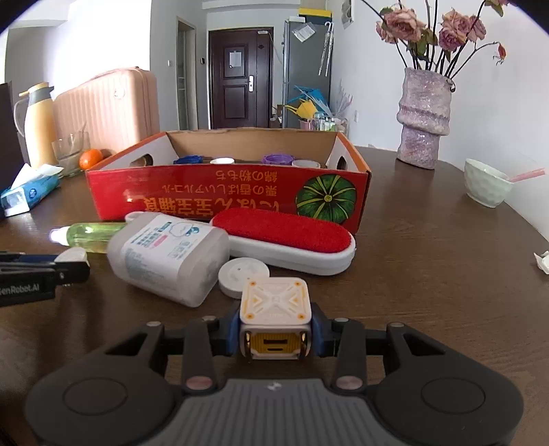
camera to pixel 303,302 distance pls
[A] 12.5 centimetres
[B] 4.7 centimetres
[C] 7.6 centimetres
A
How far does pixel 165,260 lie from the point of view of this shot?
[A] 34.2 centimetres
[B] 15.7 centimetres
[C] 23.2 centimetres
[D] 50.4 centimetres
B
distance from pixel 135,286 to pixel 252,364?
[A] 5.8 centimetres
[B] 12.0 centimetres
B
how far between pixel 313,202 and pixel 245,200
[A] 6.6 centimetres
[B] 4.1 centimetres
A
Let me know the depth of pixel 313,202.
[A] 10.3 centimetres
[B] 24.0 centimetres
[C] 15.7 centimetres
B
